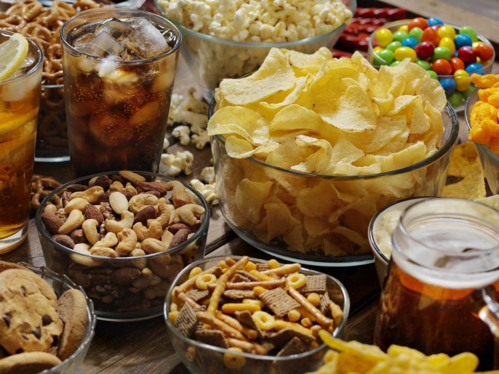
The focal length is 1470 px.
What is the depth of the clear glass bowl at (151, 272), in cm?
105.0
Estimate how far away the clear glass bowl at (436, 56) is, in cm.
136.7
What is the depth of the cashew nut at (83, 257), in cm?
103.8
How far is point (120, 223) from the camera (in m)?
1.064
